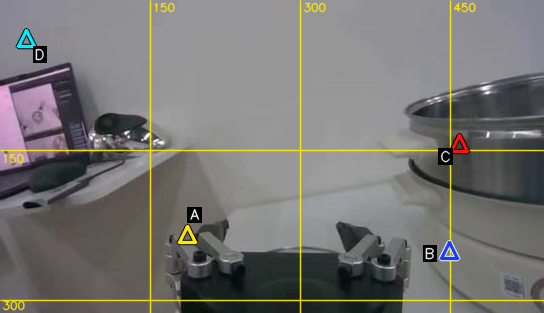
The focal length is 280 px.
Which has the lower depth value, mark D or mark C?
It's mark C.
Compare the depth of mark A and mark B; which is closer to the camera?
It looks like mark B is nearer.
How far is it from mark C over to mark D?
About 988 millimeters, straight-line.
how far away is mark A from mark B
I get 674 millimeters.
